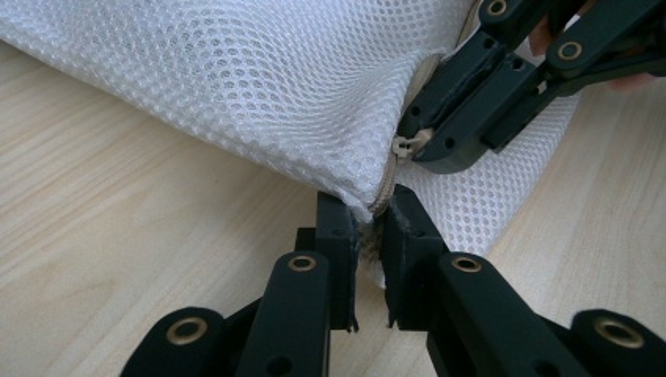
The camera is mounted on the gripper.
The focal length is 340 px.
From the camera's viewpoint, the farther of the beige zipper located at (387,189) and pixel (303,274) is the beige zipper located at (387,189).
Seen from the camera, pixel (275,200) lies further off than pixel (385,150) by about 5.4 centimetres.
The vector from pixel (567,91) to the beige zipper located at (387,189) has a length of 5.6 centimetres.
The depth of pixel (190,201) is 14.0 centimetres.
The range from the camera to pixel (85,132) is 15.2 centimetres.
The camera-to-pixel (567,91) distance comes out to 9.2 centimetres.
